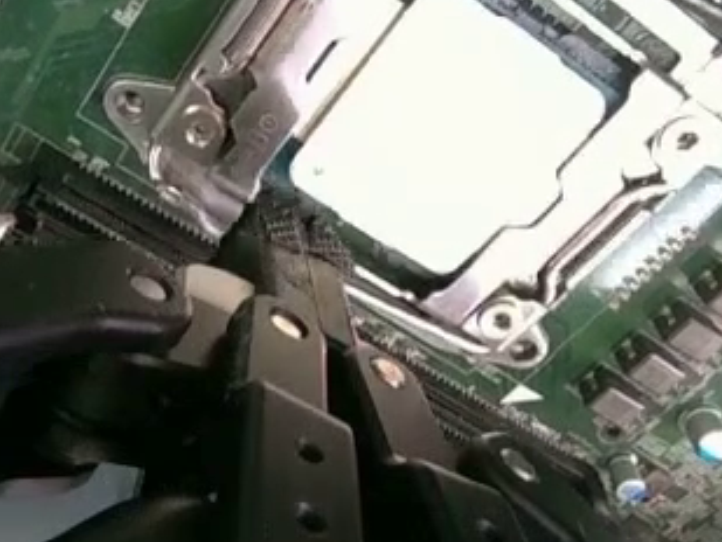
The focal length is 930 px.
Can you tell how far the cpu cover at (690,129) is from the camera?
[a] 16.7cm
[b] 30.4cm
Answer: [a] 16.7cm
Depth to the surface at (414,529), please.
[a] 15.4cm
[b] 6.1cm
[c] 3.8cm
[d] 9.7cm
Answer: [d] 9.7cm
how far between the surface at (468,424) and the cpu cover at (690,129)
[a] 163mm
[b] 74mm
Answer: [b] 74mm
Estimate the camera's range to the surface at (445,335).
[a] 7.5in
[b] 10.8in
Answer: [a] 7.5in
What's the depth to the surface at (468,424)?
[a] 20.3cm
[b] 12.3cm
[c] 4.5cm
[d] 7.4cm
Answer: [a] 20.3cm
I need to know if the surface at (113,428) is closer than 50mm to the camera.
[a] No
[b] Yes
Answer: [a] No
